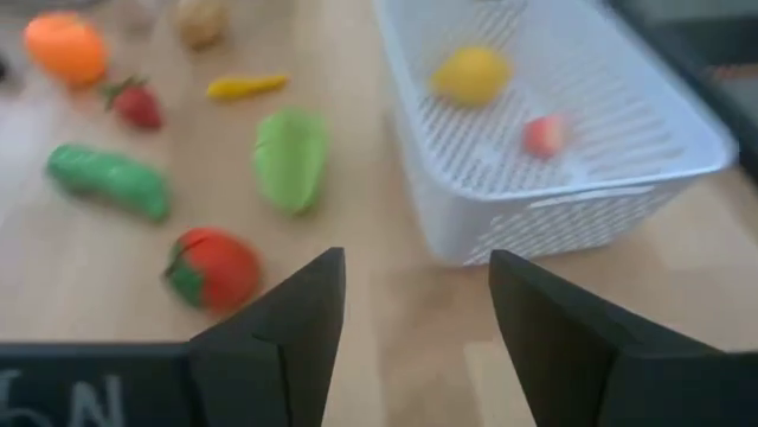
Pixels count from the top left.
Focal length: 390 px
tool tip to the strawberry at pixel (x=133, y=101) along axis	20.1 cm
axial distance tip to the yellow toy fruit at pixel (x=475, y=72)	21.8 cm
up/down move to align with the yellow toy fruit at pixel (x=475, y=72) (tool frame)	5.2 cm up
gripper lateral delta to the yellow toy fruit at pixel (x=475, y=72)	6.4 cm to the right
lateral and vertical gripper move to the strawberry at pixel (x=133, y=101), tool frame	19.4 cm to the left, 3.2 cm up
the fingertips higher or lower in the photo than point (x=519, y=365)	higher
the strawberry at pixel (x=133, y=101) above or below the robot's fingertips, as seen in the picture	above
